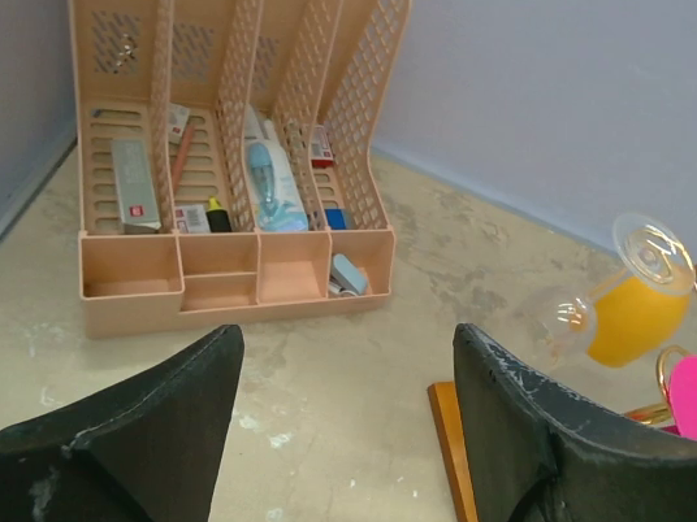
Operator: Give me the depth of point (479, 108). No need to be exact.
Robot: 29 inches
Operator: Give me the depth of point (25, 114). No need to be exact.
Robot: 22 inches
Operator: Give me the depth of point (503, 507). No need to be exact.
Robot: 4 inches
Operator: Give me the depth of point (307, 39). No need to be exact.
Robot: 23 inches
Operator: Give me the depth of point (476, 207). No need to be exact.
Robot: 32 inches
Operator: Give me the depth of point (284, 365). No need to be exact.
Robot: 22 inches
